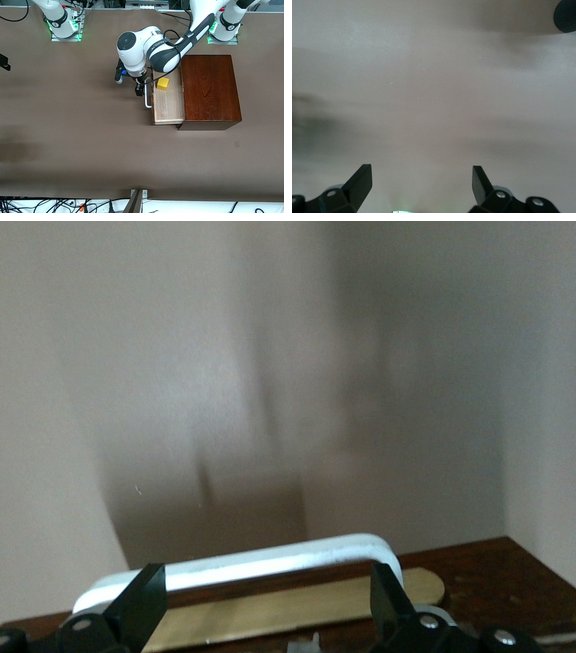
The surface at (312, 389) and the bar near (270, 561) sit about six inches from each other.
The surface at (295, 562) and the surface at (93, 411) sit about nine inches from each other.
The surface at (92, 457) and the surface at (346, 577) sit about nine inches from each other.
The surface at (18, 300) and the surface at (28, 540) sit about eight inches from each other.
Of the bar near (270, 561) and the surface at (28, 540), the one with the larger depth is the surface at (28, 540).
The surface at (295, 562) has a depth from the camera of seven inches.
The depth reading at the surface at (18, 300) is eleven inches.
